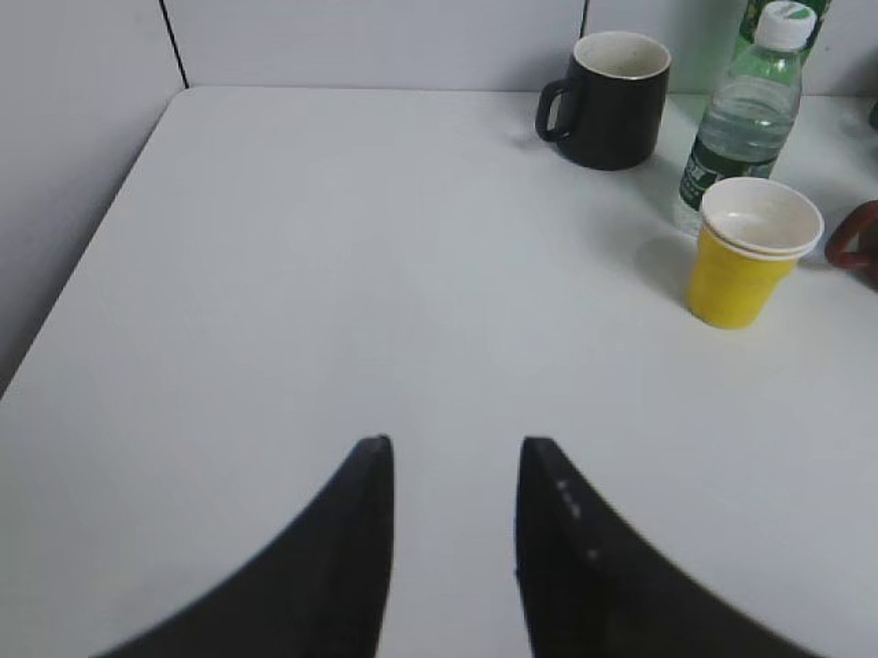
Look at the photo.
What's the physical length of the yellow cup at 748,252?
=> 9.9 cm
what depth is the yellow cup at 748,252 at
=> 41.6 cm
